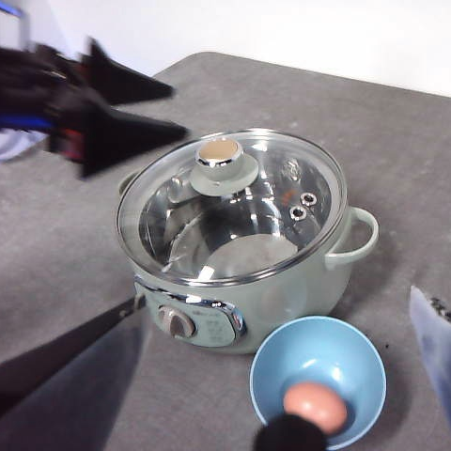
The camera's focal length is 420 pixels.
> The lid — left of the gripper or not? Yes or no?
yes
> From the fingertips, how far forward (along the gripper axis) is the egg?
18.2 centimetres
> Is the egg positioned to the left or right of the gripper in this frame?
right
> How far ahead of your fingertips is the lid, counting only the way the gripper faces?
39.6 centimetres
